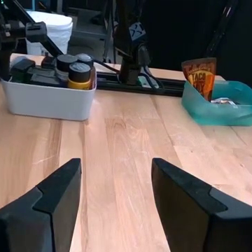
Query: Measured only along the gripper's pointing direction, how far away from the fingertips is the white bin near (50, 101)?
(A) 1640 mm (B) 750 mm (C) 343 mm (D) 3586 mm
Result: (C)
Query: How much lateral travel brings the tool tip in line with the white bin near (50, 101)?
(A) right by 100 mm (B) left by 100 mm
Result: (B)
